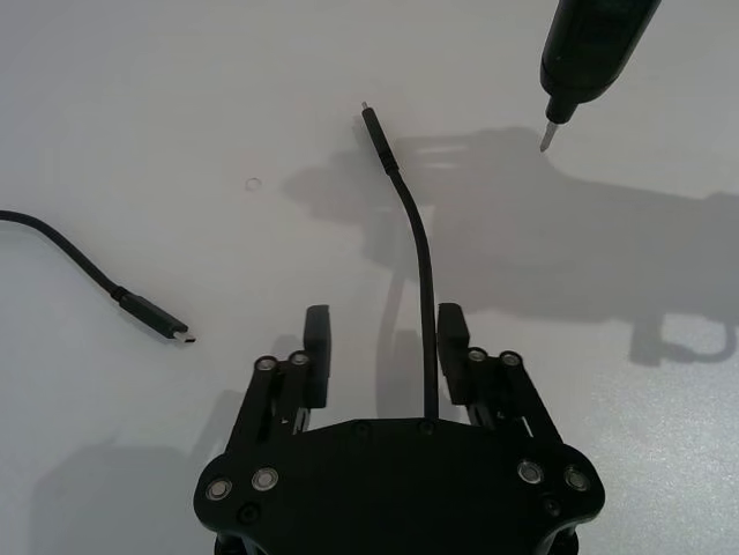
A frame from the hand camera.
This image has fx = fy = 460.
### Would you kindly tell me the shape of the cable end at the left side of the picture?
It is a curved cord ending in a straight, elongated plug.

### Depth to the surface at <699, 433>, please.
around 17.6cm

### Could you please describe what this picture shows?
A two-fingered robot gripper reaches over a pale surface where two cable ends lie, with a pointed-tip tool at the upper right and shadows cast across the scene.

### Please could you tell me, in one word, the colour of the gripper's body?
Black

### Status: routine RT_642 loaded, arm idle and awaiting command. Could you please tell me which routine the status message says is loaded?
Routine RT_642

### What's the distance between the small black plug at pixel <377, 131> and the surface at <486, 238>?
around 7.7cm

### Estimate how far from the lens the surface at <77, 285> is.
around 19.4cm

